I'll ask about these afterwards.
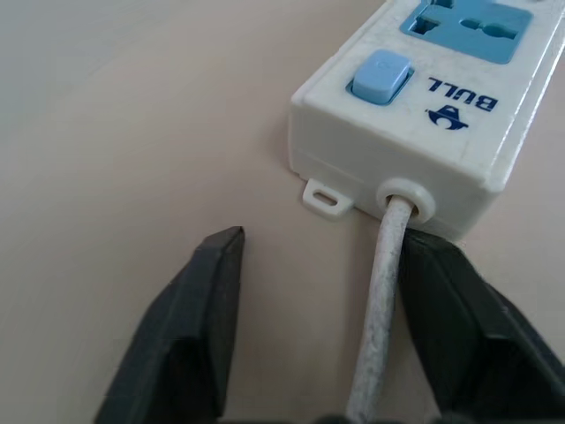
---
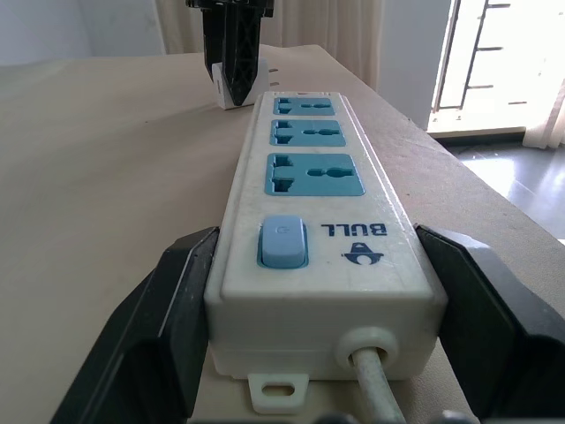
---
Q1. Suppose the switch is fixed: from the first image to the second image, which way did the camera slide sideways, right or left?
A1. right

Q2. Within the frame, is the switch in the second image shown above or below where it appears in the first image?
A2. below

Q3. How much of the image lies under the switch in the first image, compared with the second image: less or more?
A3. more

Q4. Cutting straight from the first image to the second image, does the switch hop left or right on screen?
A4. left

